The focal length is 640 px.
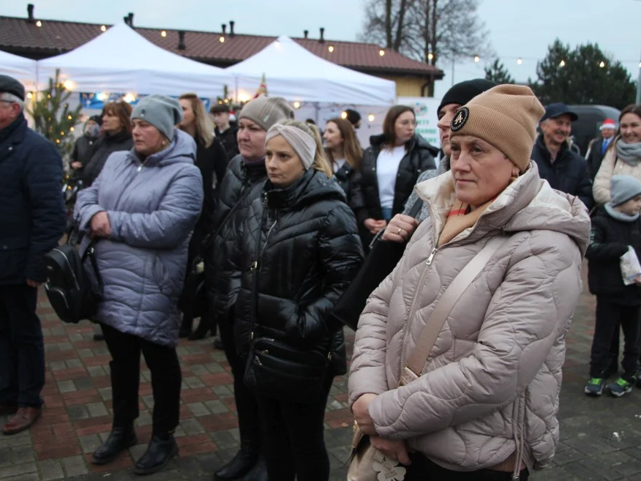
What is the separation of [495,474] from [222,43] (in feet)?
113

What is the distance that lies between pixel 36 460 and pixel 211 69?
8747 millimetres

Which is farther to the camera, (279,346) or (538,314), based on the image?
(279,346)

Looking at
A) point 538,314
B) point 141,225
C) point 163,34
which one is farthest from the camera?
point 163,34

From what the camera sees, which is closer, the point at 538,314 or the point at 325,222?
the point at 538,314

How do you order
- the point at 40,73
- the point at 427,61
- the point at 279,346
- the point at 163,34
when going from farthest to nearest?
the point at 427,61, the point at 163,34, the point at 40,73, the point at 279,346

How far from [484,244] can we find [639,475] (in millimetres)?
2631

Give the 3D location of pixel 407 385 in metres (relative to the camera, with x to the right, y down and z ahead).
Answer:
(0.25, 0.41, 1.84)

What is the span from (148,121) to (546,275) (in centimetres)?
250

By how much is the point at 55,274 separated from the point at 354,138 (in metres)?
3.45

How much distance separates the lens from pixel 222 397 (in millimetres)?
4744

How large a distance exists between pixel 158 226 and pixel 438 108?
1637 mm

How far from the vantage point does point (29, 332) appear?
411 cm

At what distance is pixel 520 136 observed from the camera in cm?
187

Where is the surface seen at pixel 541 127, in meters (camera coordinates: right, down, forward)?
(1.78, -0.91, 5.19)

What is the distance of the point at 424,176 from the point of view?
2966mm

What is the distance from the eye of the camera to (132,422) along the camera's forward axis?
386 centimetres

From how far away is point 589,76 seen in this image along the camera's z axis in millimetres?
33388

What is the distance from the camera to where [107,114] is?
549cm

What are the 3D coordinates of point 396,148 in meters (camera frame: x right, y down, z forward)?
(0.66, -0.80, 5.59)

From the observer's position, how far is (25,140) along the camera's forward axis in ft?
13.1

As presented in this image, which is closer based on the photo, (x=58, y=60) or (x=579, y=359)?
(x=579, y=359)

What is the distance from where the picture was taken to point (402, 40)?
133ft
